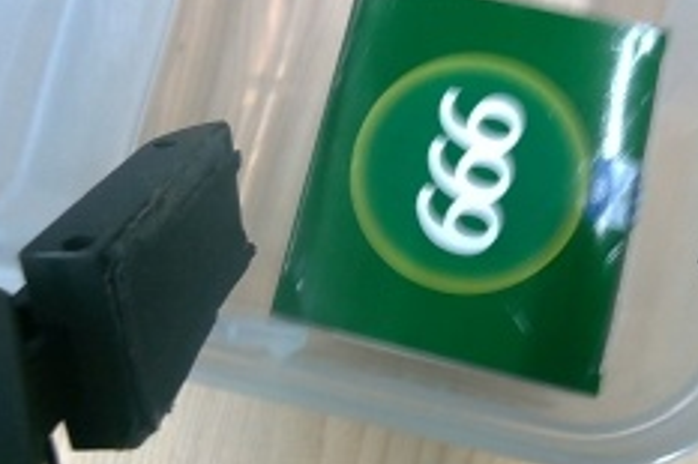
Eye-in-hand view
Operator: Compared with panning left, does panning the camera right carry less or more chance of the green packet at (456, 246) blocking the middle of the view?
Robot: more
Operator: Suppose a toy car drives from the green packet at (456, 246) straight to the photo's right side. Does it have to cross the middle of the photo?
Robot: no
